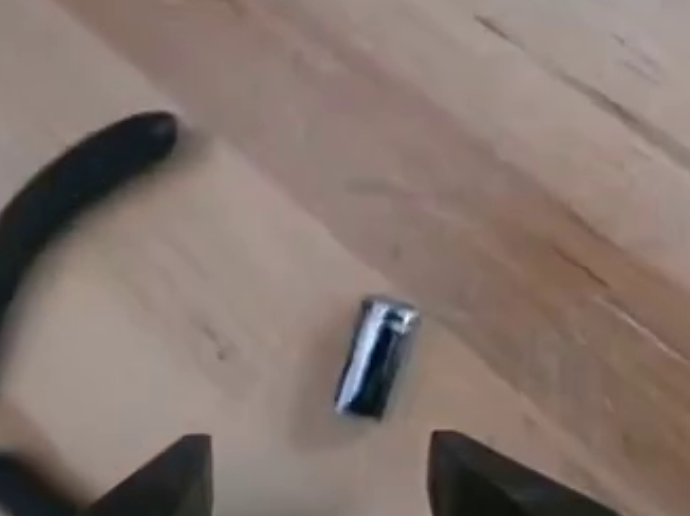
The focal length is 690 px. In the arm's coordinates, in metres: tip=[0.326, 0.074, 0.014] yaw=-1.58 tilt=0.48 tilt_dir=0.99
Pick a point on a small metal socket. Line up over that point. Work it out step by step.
Small metal socket: pixel (388, 318)
Going straight down, the gripper lands at: (366, 429)
Error right in the image ≈ 0.005 m
Error up in the image ≈ 0.021 m
Image right, in the arm's axes = (cos(yaw), sin(yaw)) = (cos(-1.58), sin(-1.58)) = (-0.009, -1.000)
Image up, in the arm's axes = (-sin(yaw), cos(yaw)) = (1.000, -0.009)
Move = error right × image right + error up × image up = 0.005 × (-0.009, -1.000) + 0.021 × (1.000, -0.009) = (0.021, -0.005) m
Target = tip + move = (0.326, 0.074) + (0.021, -0.005) = (0.347, 0.069) m
Distance to move = √(0.021² + (-0.005)²) = 0.022 m
Lined up before moving (within 0.02 m)? 0.022 ≥ 0.02, so no
